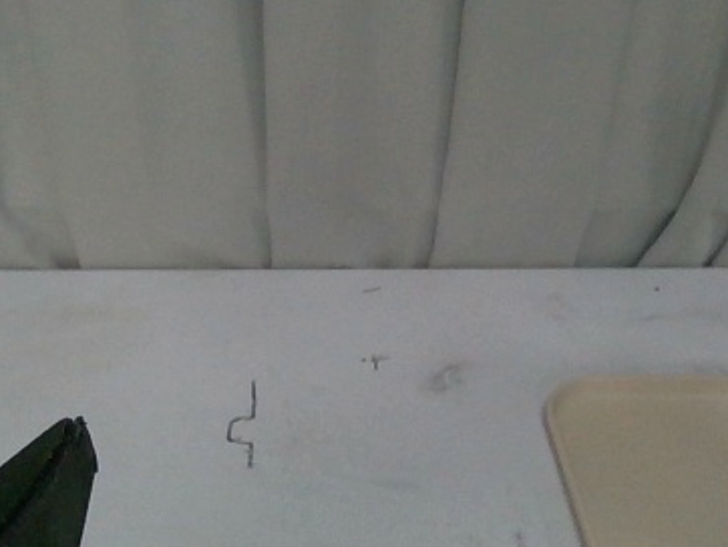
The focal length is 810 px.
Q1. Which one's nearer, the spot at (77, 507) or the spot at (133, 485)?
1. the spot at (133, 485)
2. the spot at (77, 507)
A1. 2.

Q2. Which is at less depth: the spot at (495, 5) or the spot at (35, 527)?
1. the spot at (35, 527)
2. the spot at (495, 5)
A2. 1.

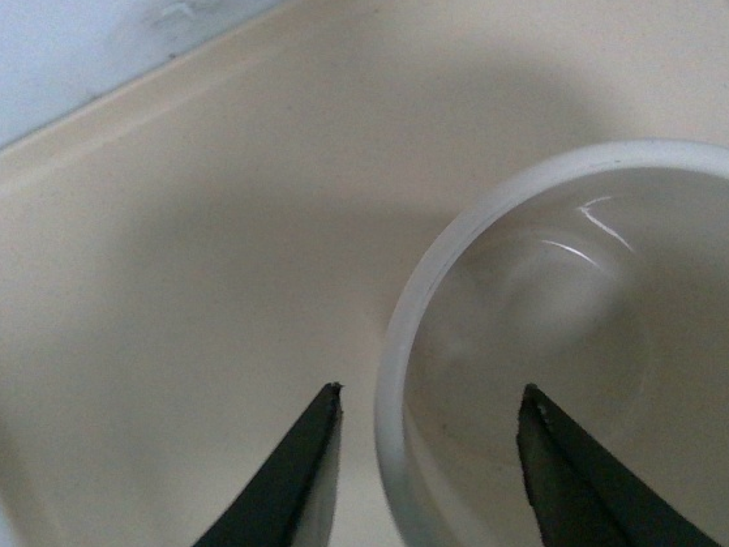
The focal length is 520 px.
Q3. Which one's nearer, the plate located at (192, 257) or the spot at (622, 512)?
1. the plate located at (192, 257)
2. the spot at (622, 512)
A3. 2.

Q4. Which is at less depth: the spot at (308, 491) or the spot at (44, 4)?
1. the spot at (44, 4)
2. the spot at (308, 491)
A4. 2.

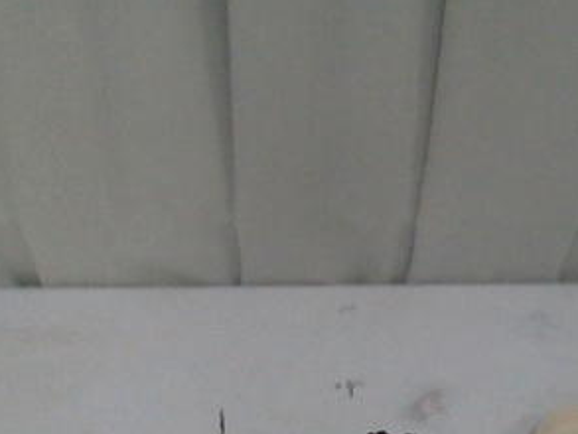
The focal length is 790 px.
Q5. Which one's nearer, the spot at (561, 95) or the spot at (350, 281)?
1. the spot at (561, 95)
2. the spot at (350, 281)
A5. 1.

